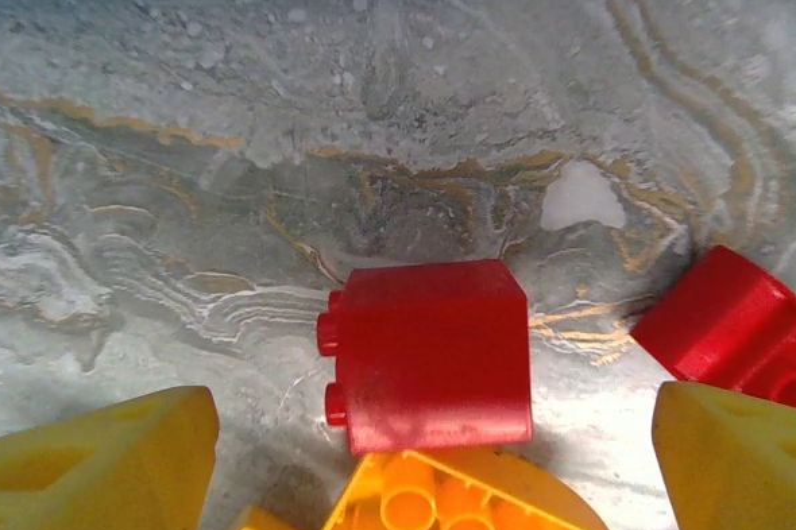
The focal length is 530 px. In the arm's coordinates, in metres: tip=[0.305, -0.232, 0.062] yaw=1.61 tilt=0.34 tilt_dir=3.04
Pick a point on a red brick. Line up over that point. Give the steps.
Red brick: at (432, 356)
Going straight down, the gripper lands at: (429, 383)
Error right in the picture ≈ 0.001 m
Error up in the picture ≈ 0.005 m
Picture right, in the arm's axes = (cos(yaw), sin(yaw)) = (cos(1.61), sin(1.61)) = (-0.039, 0.999)
Picture up, in the arm's axes = (-sin(yaw), cos(yaw)) = (-0.999, -0.039)
Move = error right × picture right + error up × picture up = 0.001 × (-0.039, 0.999) + 0.005 × (-0.999, -0.039) = (-0.005, 0.001) m
Target = tip + move = (0.305, -0.232) + (-0.005, 0.001) = (0.300, -0.231) m
Distance to move = √((-0.005)² + 0.001²) = 0.005 m
Lined up already (within 0.02 m)? 0.005 < 0.02, so yes
